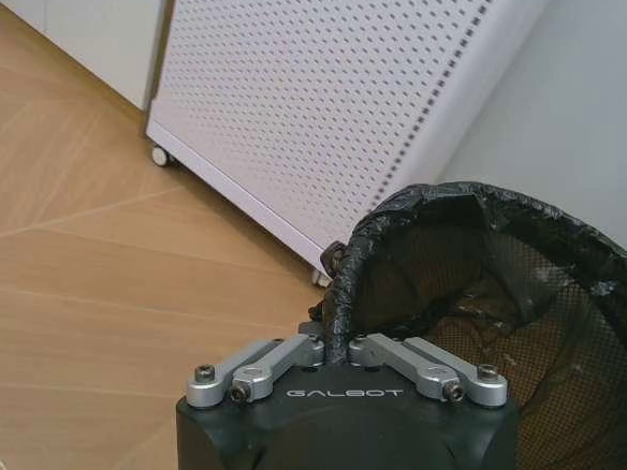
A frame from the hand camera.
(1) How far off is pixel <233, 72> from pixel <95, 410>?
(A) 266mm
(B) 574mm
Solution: (B)
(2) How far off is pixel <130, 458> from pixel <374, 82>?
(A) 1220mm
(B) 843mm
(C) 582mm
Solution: (C)
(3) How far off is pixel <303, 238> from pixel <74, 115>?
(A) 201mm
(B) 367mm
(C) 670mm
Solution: (C)
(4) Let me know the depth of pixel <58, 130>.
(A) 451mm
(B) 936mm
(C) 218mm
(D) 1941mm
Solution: (B)
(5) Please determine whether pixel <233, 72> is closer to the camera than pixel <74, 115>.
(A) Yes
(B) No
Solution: (A)
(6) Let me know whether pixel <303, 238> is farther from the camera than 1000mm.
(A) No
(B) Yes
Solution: (A)
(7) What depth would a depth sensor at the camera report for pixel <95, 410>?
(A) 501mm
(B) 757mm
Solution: (A)
